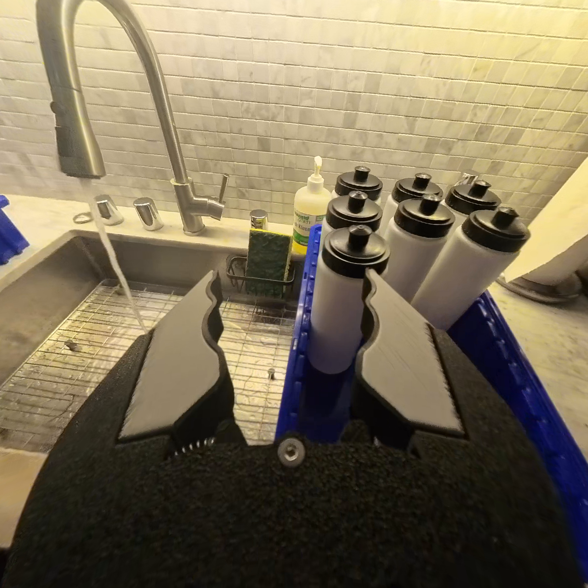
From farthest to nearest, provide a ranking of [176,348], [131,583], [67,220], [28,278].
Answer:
[67,220]
[28,278]
[176,348]
[131,583]

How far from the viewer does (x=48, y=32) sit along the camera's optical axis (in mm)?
238

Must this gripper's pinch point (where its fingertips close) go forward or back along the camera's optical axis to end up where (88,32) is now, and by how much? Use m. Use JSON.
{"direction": "forward", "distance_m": 0.270}

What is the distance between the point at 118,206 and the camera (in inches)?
26.01

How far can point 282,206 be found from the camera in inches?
24.19

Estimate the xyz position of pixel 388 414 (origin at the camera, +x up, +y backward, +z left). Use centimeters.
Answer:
(-3.1, -6.4, -2.5)

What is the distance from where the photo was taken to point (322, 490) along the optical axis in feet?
0.152

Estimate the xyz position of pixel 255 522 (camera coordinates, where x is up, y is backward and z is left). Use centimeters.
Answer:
(-3.9, -4.2, 0.7)

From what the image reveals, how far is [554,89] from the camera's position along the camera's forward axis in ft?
1.341

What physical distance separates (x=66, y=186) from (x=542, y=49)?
1.005 m

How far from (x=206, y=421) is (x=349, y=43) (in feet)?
1.838

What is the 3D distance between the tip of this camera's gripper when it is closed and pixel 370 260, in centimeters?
10.2

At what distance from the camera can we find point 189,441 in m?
0.064

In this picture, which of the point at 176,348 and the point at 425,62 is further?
the point at 425,62

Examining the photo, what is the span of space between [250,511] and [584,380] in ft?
1.905

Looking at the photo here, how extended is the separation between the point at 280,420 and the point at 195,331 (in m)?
0.174

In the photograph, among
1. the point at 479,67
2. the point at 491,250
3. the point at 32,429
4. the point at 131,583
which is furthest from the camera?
the point at 32,429

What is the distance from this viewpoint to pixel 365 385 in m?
0.070

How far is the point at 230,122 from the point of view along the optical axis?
49.6cm

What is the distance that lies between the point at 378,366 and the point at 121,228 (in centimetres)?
70.1

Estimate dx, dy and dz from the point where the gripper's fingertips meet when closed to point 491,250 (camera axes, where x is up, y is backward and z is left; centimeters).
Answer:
(3.5, -12.6, -22.3)

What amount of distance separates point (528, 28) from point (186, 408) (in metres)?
0.641

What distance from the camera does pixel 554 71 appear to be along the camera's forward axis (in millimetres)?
394

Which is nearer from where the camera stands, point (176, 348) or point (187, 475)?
point (187, 475)

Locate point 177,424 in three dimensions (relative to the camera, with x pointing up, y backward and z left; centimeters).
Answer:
(-3.2, -6.1, 2.9)

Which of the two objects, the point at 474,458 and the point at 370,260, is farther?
the point at 370,260

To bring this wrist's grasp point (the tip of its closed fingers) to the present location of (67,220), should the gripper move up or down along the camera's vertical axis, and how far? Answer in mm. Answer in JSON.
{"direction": "up", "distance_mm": 164}
